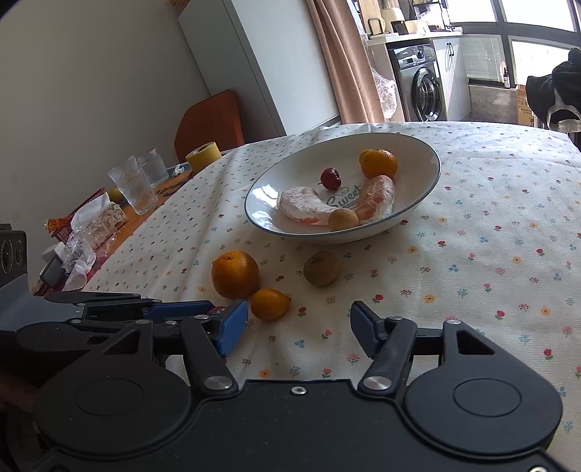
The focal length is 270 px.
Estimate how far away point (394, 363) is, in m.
0.064
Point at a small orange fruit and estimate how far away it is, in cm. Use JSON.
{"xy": [235, 271], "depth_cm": 21.3}
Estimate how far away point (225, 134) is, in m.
1.098
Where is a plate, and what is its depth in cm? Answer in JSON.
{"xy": [418, 161], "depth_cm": 25.7}
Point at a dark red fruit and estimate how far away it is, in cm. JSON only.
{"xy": [329, 177], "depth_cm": 29.9}
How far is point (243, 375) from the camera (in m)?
0.168
